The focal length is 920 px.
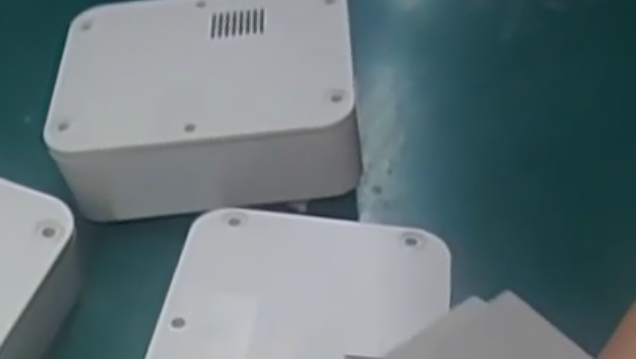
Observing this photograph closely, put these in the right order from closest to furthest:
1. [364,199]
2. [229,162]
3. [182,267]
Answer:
[182,267] < [229,162] < [364,199]

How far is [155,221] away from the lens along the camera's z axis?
0.404 meters

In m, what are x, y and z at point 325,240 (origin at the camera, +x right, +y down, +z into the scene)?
(0.003, 0.023, 0.346)

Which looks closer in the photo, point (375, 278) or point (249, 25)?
point (375, 278)

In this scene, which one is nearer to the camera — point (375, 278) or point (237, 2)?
point (375, 278)

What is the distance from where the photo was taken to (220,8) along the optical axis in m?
0.431

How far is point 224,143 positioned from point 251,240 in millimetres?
49

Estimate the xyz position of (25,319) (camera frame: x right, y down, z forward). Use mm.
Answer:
(-104, 50, 336)

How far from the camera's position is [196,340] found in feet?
1.010

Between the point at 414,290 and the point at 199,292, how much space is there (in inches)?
3.00

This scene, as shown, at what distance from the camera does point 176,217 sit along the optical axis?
0.403m

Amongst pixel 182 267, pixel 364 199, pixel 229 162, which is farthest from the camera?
pixel 364 199

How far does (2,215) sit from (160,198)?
6.9cm

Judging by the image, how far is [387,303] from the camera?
12.87 inches

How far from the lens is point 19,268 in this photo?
337mm

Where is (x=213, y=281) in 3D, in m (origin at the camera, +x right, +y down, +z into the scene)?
(-0.036, 0.036, 0.327)

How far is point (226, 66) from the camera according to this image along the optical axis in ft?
1.346

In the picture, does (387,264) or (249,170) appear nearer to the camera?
(387,264)

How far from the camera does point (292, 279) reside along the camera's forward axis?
0.332 metres

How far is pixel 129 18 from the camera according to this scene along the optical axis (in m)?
0.431

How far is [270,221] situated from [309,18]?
11.0cm

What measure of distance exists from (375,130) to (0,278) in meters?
0.192

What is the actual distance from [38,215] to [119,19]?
12.0 centimetres
